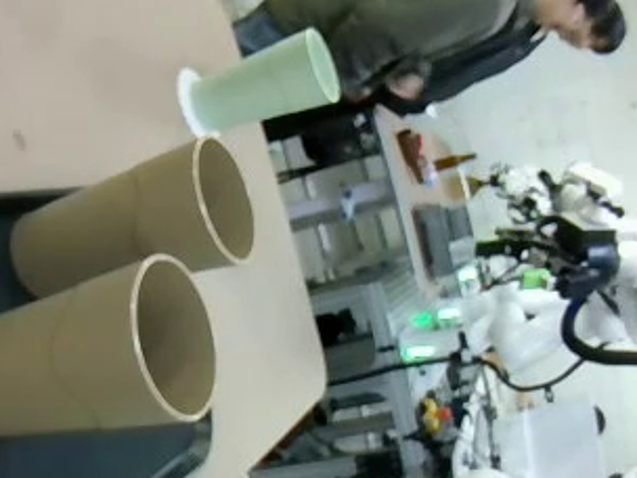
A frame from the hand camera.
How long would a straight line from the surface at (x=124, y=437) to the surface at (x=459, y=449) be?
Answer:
2151 millimeters
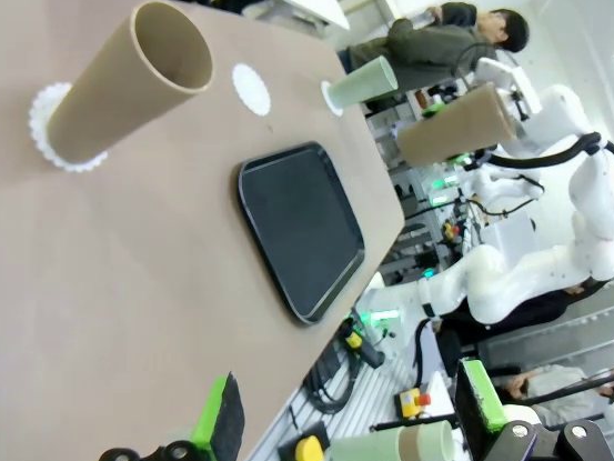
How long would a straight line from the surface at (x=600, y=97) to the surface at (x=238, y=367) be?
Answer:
4517 millimeters
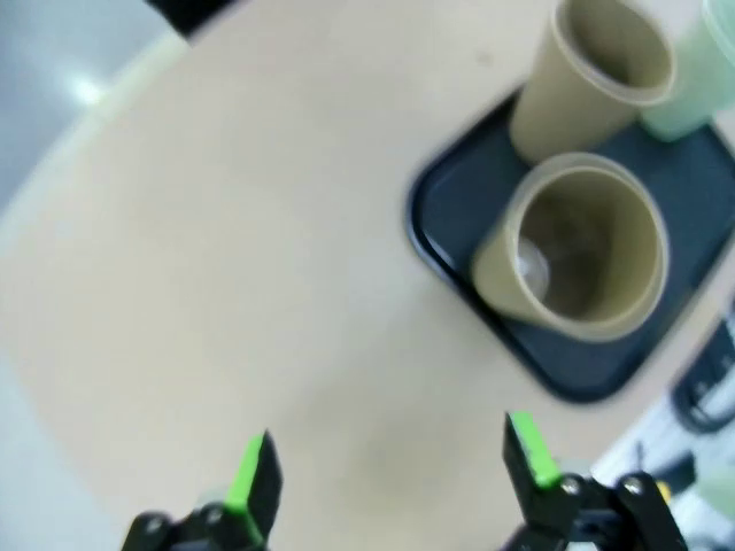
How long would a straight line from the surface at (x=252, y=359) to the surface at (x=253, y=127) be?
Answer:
203 millimeters
